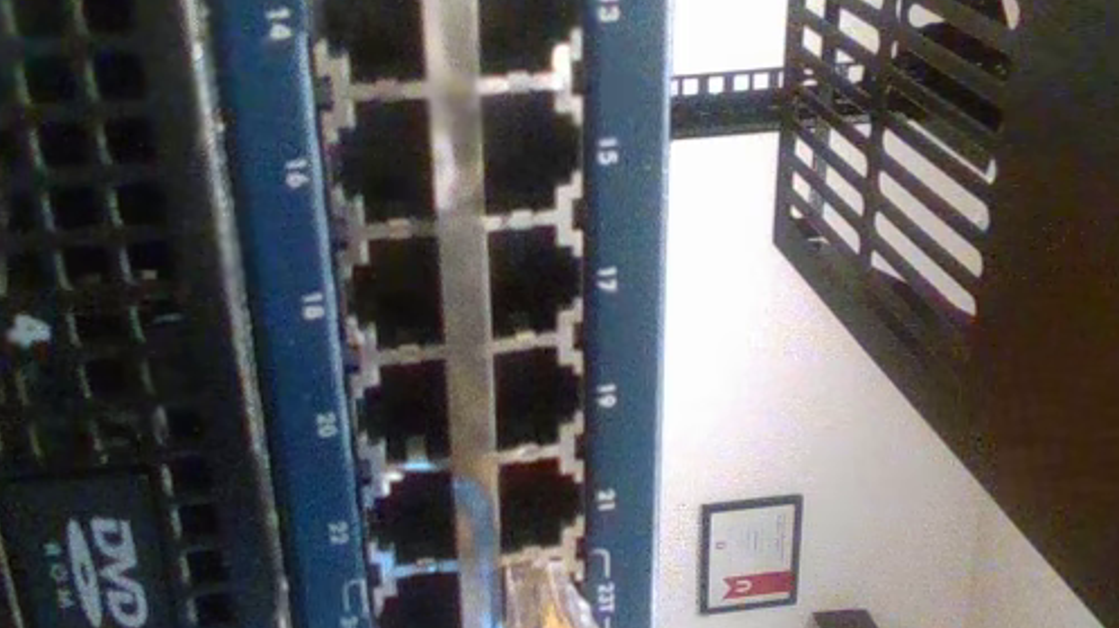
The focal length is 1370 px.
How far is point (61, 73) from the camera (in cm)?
11.5
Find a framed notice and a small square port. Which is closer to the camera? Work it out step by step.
Framed notice: at (748, 536), depth ≈ 347.8 cm
Small square port: at (532, 142), depth ≈ 13.8 cm
Compare the depths: 13.8 < 347.8
Closer: small square port
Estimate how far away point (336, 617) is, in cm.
16.0
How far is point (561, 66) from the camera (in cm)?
13.4
